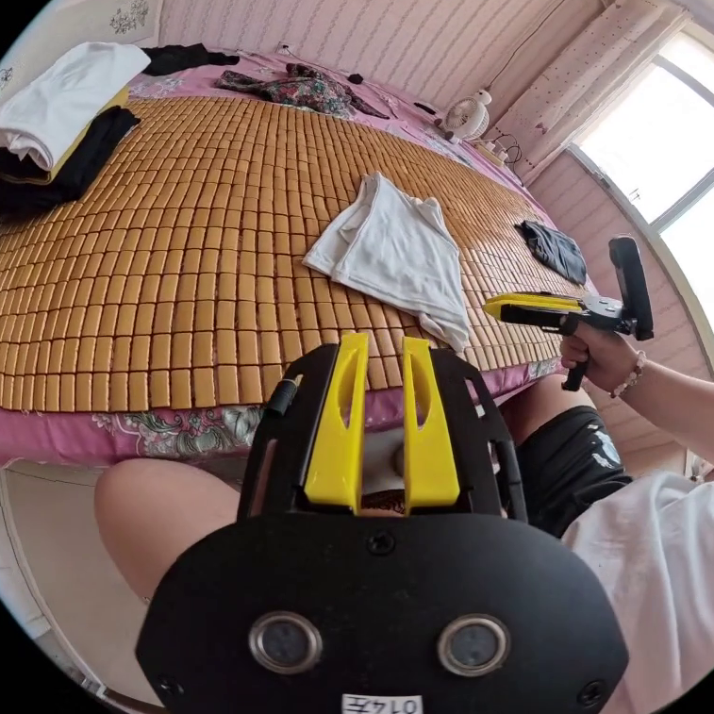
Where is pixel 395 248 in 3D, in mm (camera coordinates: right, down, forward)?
(73, -211, 485)

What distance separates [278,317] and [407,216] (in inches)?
16.02

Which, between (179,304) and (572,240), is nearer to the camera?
(179,304)

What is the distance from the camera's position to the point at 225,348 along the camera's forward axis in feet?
0.986

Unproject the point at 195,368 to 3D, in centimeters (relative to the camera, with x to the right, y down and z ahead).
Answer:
(-18.7, 1.6, 27.9)

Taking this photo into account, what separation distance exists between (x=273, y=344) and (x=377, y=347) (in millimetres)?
145

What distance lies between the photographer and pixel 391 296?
0.429 meters

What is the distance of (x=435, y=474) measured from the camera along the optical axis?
0.067m

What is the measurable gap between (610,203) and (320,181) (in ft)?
7.137

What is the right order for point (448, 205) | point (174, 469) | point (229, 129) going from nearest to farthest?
point (174, 469) → point (229, 129) → point (448, 205)

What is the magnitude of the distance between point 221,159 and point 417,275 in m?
0.487

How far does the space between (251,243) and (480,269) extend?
0.517 metres

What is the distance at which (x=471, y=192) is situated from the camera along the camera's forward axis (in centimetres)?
80.5

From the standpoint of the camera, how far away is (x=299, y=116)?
62.5 centimetres

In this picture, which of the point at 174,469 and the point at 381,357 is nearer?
the point at 174,469

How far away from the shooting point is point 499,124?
1627 mm

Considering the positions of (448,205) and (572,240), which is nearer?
(448,205)

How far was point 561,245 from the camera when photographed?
2.771ft

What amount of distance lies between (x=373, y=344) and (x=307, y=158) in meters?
0.499

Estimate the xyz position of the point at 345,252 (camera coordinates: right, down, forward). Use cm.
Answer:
(-2.2, -17.4, 42.3)

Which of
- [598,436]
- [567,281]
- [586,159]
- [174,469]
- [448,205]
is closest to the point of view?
[174,469]

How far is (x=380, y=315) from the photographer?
41.0cm

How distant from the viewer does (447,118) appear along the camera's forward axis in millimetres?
1058
